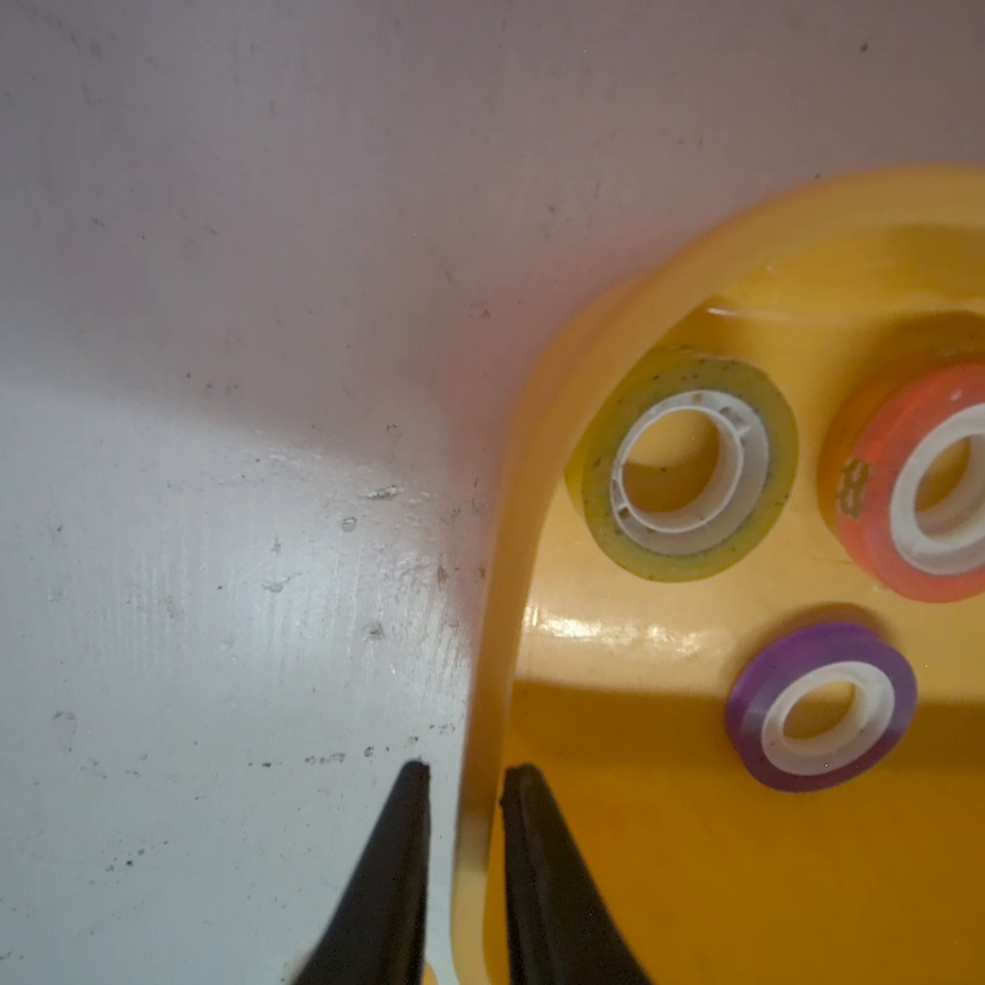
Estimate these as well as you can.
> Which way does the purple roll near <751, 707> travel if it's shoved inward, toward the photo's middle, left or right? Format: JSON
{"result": "left"}
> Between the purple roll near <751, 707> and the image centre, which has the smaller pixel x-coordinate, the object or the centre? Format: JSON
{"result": "the centre"}
